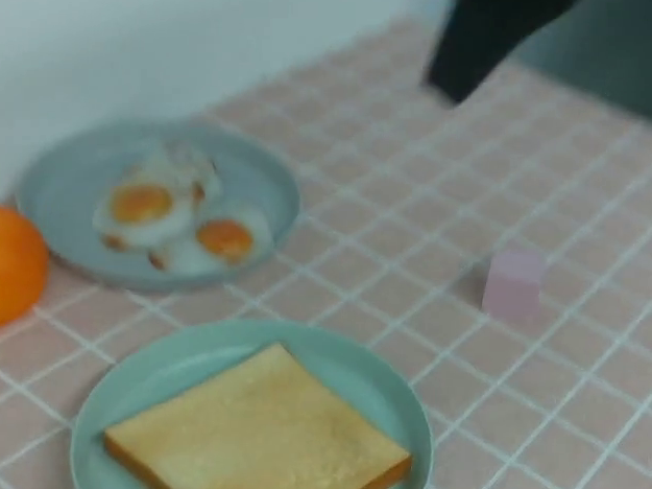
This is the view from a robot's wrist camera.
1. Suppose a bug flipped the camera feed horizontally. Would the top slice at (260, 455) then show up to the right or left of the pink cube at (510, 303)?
Right.
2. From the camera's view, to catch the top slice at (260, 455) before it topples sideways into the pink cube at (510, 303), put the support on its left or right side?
Right.
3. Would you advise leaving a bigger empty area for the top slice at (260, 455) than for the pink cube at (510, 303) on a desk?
Yes.
